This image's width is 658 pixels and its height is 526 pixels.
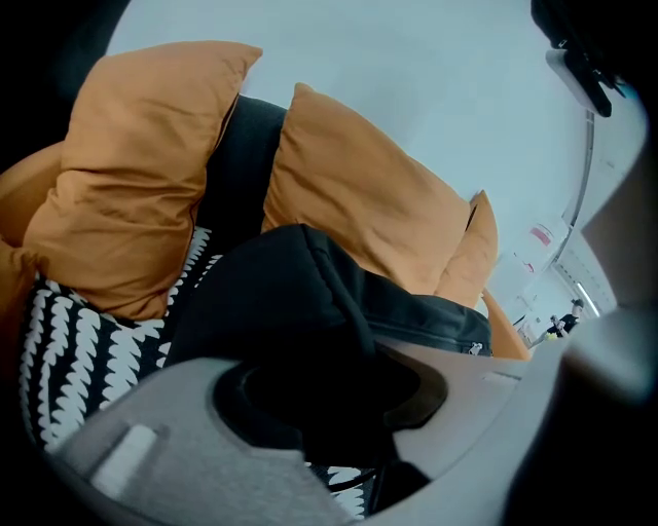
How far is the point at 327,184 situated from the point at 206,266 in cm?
24.6

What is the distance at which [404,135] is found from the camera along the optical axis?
0.318 meters

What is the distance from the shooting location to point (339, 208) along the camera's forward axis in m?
0.206

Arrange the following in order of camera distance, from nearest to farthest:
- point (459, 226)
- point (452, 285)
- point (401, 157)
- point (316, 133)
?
point (316, 133) < point (401, 157) < point (459, 226) < point (452, 285)

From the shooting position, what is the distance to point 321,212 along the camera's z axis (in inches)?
8.13

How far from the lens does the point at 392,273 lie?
0.269 metres

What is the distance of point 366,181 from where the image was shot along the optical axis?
198 mm

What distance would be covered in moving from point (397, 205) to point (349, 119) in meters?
0.146

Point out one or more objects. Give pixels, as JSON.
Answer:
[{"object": "backpack", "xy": [279, 299]}]

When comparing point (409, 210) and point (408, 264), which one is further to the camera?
point (408, 264)

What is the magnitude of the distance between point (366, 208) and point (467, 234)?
0.505 meters

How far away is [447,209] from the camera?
0.908ft

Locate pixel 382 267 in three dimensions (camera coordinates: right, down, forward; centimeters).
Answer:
(9.3, 1.1, 25.8)

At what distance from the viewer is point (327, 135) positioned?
17.3cm

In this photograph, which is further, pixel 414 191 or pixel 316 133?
pixel 414 191

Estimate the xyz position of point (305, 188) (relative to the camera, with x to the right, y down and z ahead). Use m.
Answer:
(-0.031, -0.098, 0.196)

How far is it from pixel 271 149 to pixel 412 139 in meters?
0.367

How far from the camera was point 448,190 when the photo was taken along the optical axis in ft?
0.938
